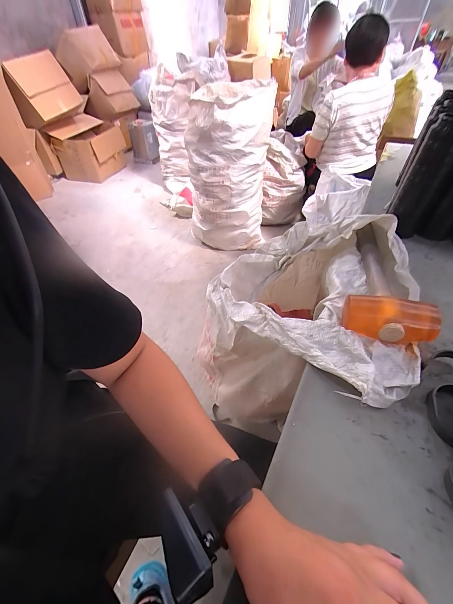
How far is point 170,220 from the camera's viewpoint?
2204 millimetres

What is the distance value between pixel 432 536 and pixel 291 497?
120 mm

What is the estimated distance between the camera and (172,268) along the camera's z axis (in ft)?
5.318

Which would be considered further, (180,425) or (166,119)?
(166,119)

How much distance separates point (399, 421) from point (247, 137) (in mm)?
1404

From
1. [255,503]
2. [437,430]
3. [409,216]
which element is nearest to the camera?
[255,503]

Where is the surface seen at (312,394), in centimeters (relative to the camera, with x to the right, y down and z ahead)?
(10.4, 11.2, 31.1)

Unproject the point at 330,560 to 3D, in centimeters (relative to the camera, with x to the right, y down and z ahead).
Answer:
(7.0, 17.3, 17.3)

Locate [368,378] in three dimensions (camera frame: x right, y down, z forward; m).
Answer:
(0.165, 0.089, 0.299)

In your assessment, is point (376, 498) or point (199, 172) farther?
point (199, 172)

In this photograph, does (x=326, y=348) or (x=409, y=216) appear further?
(x=409, y=216)

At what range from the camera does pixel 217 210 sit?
149.6cm

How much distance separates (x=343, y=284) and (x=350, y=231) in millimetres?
116

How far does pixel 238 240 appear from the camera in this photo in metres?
1.653

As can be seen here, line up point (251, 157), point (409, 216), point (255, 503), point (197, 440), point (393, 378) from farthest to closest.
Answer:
point (251, 157) → point (409, 216) → point (393, 378) → point (197, 440) → point (255, 503)

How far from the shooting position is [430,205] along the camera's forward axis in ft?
1.608

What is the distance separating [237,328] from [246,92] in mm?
1426

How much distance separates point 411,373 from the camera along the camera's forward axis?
1.033 feet

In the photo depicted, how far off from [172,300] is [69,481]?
1160mm

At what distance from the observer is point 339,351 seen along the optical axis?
340 mm

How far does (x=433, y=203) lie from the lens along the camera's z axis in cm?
48.5

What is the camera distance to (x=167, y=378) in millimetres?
291

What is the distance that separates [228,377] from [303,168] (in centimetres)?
148.4
